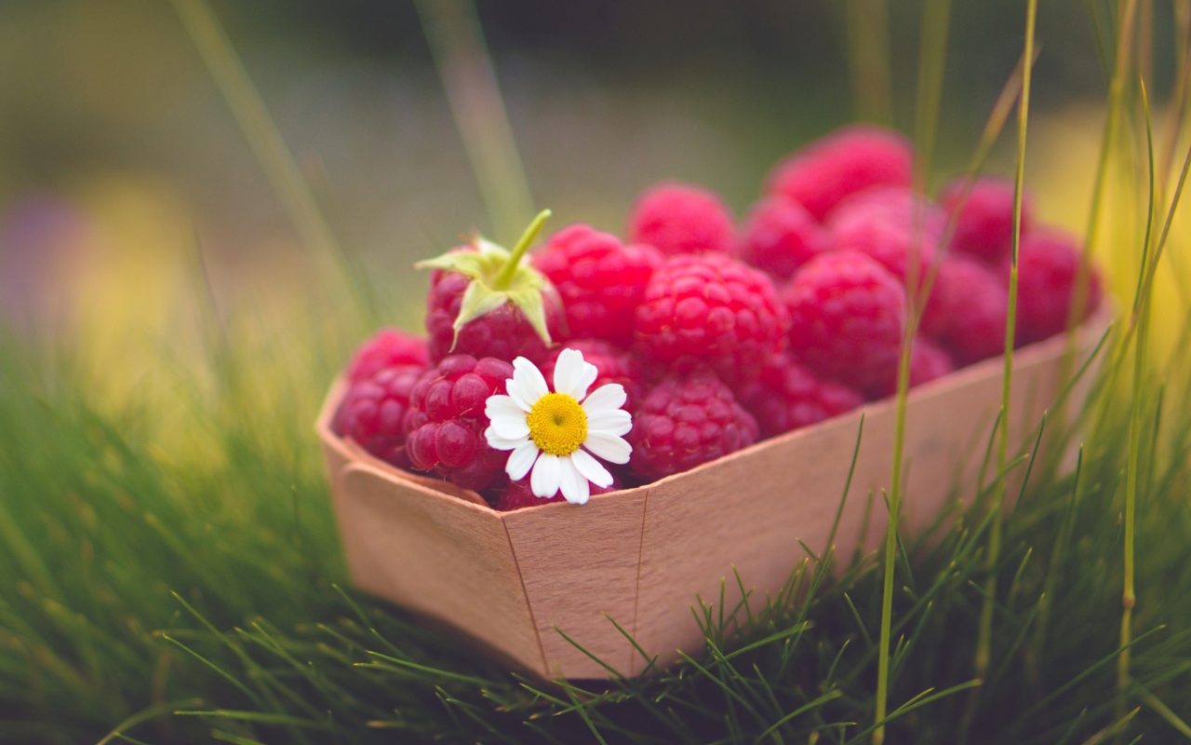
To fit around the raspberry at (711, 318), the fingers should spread 0.9 inches.
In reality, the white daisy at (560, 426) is 0.8 inches wide.
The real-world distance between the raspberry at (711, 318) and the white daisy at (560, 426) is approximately 1.2 inches.
